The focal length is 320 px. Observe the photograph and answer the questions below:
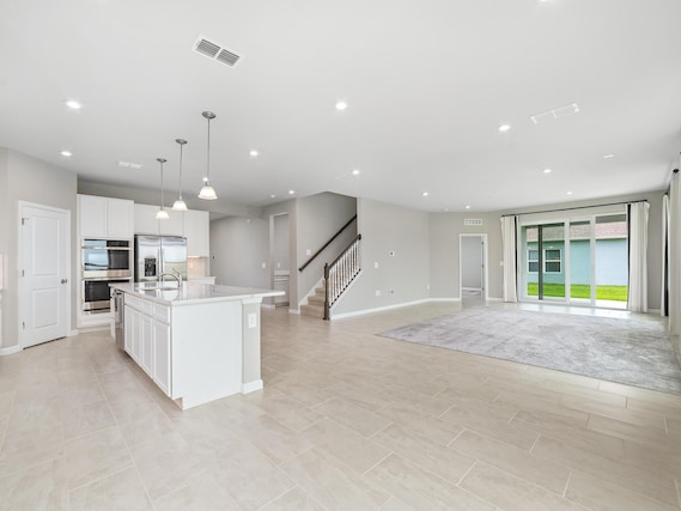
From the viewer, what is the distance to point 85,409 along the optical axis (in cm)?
271

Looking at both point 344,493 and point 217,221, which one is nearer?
point 344,493

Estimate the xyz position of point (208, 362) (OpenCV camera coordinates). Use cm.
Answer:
(-124, 100, 292)

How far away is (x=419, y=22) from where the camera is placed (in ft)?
7.13

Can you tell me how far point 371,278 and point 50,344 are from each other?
640 centimetres

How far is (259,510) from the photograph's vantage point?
64.8 inches

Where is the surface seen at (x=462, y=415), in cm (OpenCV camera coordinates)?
(103, 136, 274)

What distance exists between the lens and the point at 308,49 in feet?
7.86

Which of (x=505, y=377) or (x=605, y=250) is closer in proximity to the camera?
(x=505, y=377)

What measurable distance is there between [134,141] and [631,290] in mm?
10948

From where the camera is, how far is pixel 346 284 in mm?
7633

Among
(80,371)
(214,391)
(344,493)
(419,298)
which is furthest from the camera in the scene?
(419,298)

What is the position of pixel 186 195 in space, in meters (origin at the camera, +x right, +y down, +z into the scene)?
(-3.67, -1.42, 7.32)

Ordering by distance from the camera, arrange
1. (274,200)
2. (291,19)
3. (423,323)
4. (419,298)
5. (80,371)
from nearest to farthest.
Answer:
(291,19) < (80,371) < (423,323) < (274,200) < (419,298)

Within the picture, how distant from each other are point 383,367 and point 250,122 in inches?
131

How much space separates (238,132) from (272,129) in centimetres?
43

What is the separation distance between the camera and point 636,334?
18.6 ft

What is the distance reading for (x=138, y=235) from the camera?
20.6 ft

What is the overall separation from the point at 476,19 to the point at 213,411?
3.64 m

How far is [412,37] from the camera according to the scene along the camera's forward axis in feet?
7.61

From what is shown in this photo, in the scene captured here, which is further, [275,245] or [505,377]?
[275,245]

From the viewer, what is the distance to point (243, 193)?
7252 mm

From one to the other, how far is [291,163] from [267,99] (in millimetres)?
2036
